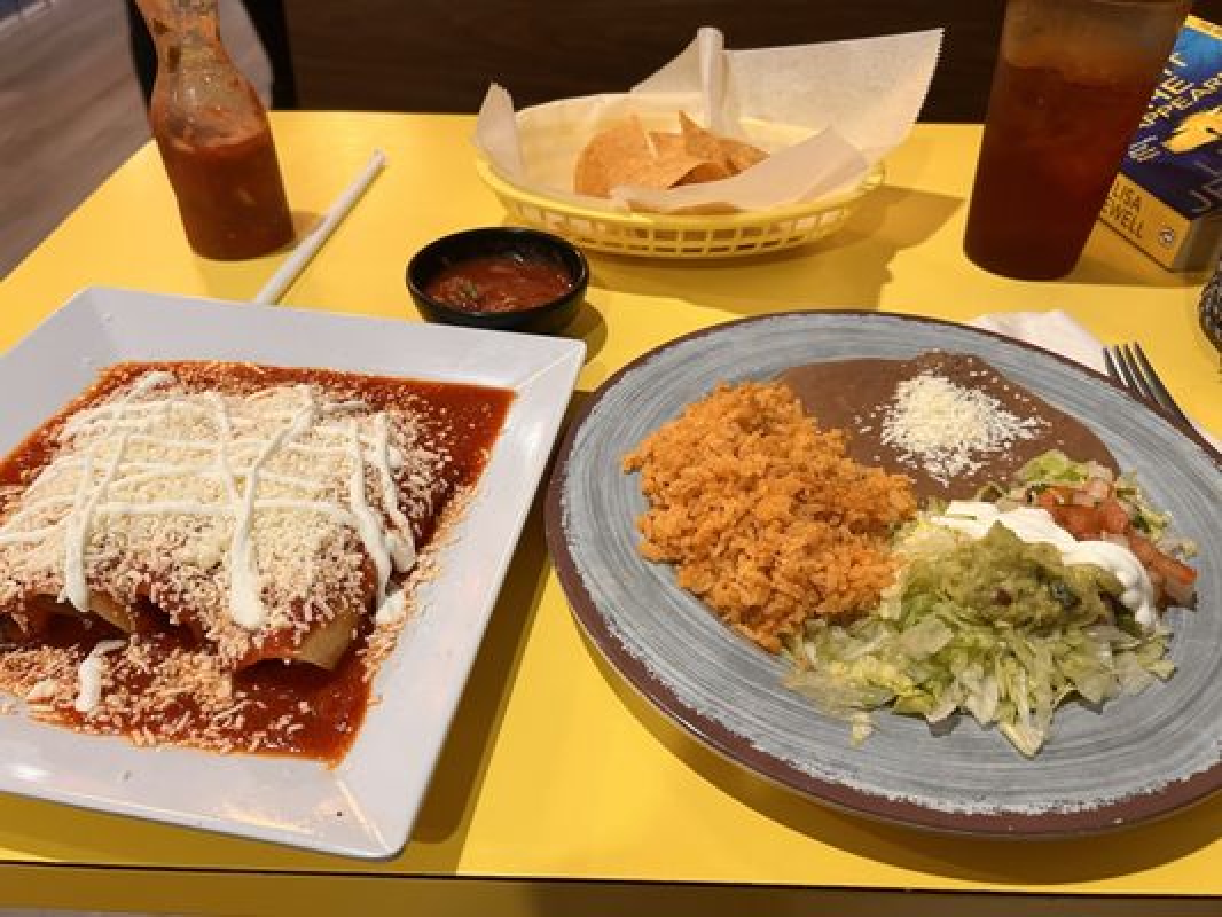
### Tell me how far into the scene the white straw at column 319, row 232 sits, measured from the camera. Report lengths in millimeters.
about 752 millimeters

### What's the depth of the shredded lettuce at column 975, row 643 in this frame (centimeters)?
about 50.8 centimeters

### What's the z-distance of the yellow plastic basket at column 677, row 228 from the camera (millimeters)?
about 698 millimeters

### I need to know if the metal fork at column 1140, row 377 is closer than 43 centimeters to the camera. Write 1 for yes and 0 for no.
0

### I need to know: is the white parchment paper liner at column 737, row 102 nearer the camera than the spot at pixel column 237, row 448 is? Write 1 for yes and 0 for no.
0

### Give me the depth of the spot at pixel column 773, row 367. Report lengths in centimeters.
about 62.7 centimeters

